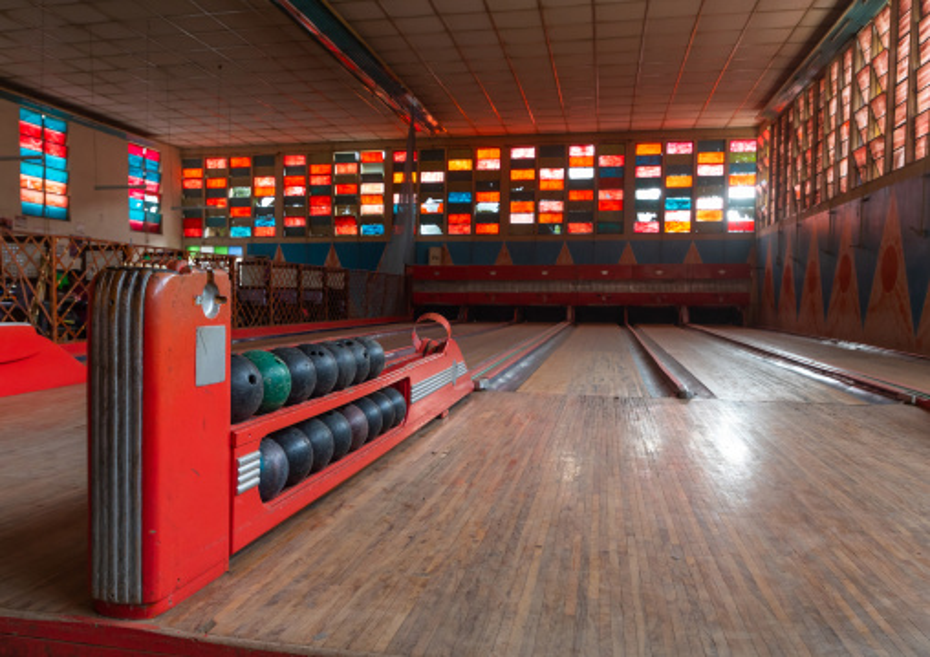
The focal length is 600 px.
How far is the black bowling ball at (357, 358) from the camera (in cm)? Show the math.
Edge pixels: (347, 339), (364, 381)
Real size ~ 20.0 cm
Size in the image = sqrt((364 - 347)**2 + (381 - 339)**2) = 45 px
Distance from the camera = focal length * real size / size in the image = 600 * 20.0 / 45 = 266.7 cm
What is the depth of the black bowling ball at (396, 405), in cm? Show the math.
Edge pixels: (382, 388), (398, 425)
Real size ~ 19.9 cm
Size in the image = sqrt((398 - 382)**2 + (425 - 388)**2) = 40 px
Distance from the camera = focal length * real size / size in the image = 600 * 19.9 / 40 = 298.5 cm
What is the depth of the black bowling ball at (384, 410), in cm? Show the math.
Edge pixels: (375, 391), (390, 429)
Real size ~ 19.2 cm
Size in the image = sqrt((390 - 375)**2 + (429 - 391)**2) = 41 px
Distance from the camera = focal length * real size / size in the image = 600 * 19.2 / 41 = 281.0 cm
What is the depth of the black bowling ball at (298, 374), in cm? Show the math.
Edge pixels: (286, 347), (299, 403)
Real size ~ 19.9 cm
Size in the image = sqrt((299 - 286)**2 + (403 - 347)**2) = 57 px
Distance from the camera = focal length * real size / size in the image = 600 * 19.9 / 57 = 209.5 cm
